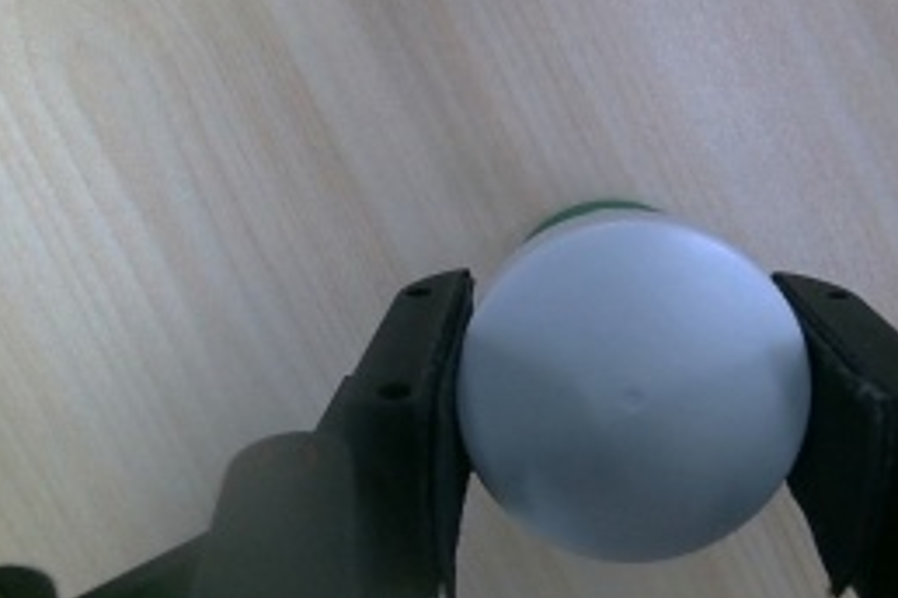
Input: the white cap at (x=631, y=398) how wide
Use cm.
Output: Approximately 3.9 cm
